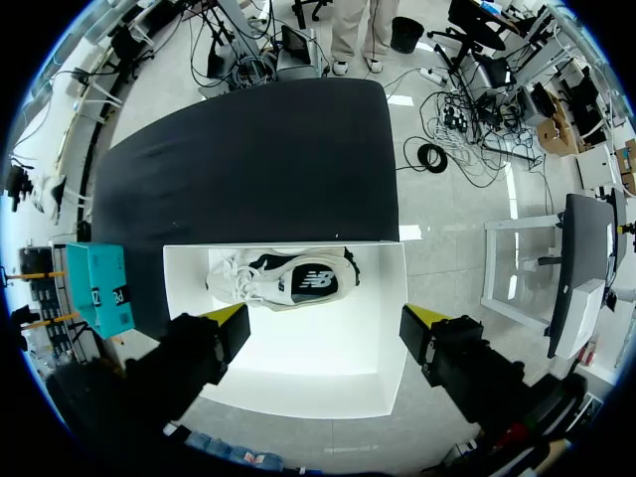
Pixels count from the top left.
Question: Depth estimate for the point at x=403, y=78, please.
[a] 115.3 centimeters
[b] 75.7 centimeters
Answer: [a]

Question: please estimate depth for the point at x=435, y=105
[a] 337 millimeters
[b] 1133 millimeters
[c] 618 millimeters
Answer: [b]

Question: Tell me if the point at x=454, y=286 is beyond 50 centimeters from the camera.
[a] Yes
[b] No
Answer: [a]

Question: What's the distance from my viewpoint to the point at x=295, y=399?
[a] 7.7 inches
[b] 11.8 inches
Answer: [b]

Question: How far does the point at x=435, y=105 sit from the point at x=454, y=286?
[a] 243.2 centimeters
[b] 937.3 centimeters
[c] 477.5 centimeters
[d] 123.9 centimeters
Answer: [d]

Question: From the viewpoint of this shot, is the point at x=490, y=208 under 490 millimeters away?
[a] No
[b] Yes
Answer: [a]

